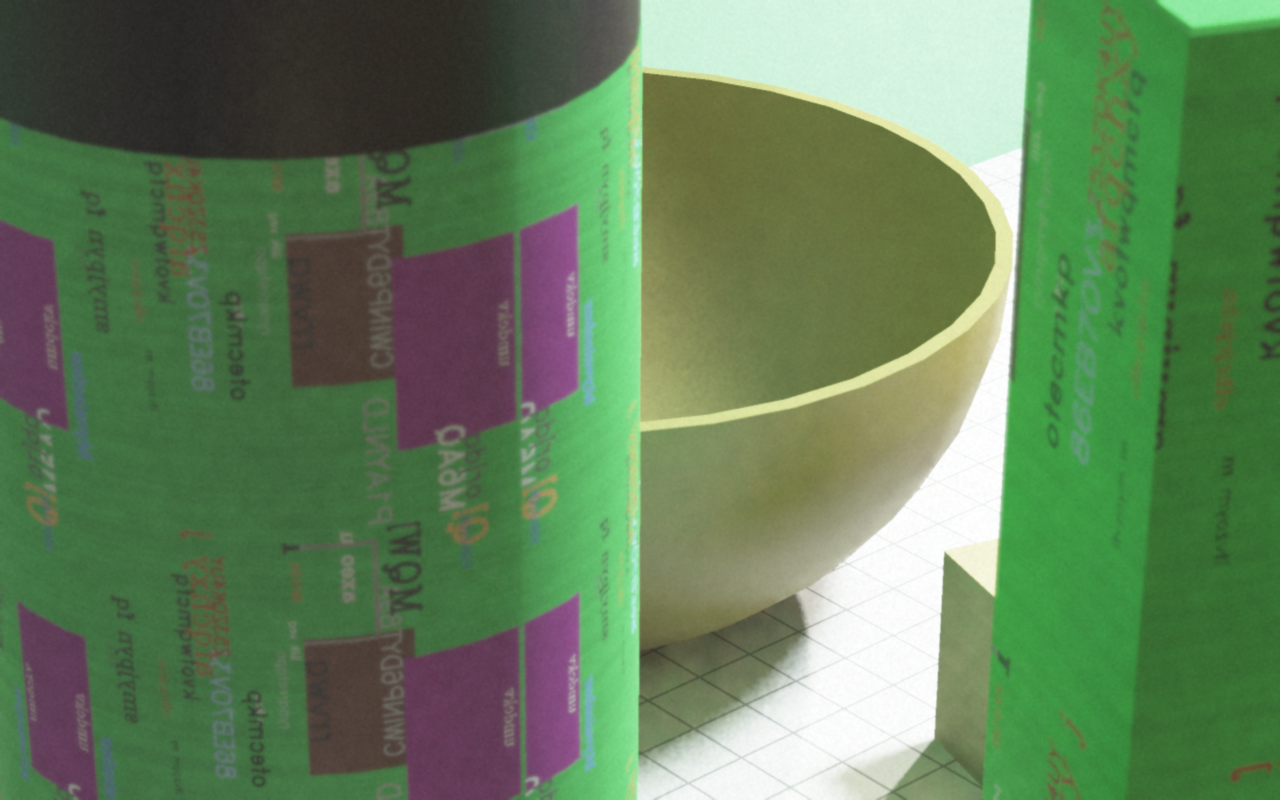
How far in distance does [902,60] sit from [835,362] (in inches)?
5.47

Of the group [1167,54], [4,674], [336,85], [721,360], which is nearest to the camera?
[1167,54]

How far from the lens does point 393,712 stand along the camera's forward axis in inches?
16.38

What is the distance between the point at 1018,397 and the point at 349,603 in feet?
0.276

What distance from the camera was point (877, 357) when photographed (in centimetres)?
62.7

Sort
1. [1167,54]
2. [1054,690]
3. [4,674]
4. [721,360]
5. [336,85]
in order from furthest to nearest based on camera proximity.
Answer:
[721,360] → [4,674] → [1054,690] → [336,85] → [1167,54]

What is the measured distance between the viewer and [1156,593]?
37.6cm

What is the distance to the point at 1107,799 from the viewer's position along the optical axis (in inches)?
15.46

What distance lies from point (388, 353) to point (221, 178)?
0.029m

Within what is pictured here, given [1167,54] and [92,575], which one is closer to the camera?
[1167,54]

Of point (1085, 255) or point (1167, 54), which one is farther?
point (1085, 255)

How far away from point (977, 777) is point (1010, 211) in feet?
0.772

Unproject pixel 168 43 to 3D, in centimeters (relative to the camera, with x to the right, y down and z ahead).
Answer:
(-5.2, -4.0, 37.5)

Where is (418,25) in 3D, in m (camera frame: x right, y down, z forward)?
(-0.025, -0.042, 0.378)

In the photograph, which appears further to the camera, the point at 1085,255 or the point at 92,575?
the point at 92,575

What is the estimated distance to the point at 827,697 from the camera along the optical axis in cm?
57.3

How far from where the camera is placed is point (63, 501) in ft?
1.344

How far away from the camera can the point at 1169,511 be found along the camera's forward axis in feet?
1.219

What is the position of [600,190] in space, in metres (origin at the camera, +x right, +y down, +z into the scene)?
(-0.005, -0.025, 0.408)

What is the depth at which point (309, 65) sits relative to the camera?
376 mm

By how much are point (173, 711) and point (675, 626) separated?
0.507ft

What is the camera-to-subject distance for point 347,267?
0.388 m
